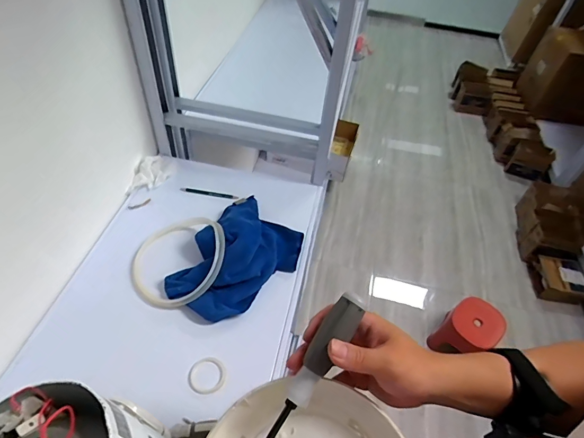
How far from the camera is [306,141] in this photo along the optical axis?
87.6 centimetres

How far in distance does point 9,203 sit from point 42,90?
214 mm

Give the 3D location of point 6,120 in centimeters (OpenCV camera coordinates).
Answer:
(-51.1, -17.7, 68.0)

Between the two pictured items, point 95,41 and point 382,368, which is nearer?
point 382,368

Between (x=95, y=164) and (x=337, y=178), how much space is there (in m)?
1.605

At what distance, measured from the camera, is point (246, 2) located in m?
0.765

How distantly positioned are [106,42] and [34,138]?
0.224 meters

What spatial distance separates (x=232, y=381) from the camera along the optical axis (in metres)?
0.598

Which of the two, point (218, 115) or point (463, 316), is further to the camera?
point (463, 316)

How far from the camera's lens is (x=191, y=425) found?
21.16 inches

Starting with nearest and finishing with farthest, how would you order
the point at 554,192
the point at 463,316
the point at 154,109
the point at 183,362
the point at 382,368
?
the point at 382,368, the point at 183,362, the point at 154,109, the point at 463,316, the point at 554,192

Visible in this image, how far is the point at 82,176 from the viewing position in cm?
76.7

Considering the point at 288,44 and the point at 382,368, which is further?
the point at 288,44

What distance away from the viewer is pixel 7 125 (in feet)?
2.239

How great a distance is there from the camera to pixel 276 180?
3.185 ft

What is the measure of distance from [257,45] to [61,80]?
391mm

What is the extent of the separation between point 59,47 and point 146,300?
1.550 feet

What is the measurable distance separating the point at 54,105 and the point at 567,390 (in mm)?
876

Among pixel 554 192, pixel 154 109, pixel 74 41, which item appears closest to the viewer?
pixel 74 41

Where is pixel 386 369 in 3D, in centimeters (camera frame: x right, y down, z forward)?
(8.5, 13.7, 34.4)

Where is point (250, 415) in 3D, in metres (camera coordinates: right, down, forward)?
(-0.042, 0.200, 0.386)

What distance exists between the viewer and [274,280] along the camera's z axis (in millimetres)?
722

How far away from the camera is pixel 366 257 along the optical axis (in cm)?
204.2
